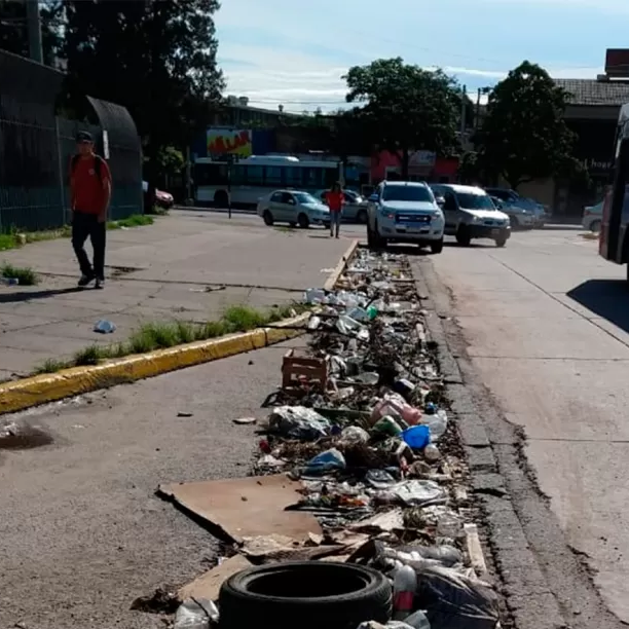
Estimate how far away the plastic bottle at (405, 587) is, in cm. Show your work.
Endpoints: (400, 562), (403, 617)
True size ≈ 21.0 cm
Size in the image = √((403 − 400)² + (617 − 562)²) = 55 px
Focal length ≈ 1010 px
Distance = focal length × true size ÷ size in the image = 1010 × 21.0 ÷ 55 = 385.6 cm
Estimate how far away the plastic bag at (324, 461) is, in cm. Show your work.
Endpoints: (301, 470), (344, 457)
True size ≈ 26.1 cm
Size in the image = √((344 − 301)² + (470 − 457)²) = 45 px
Distance = focal length × true size ÷ size in the image = 1010 × 26.1 ÷ 45 = 585.8 cm
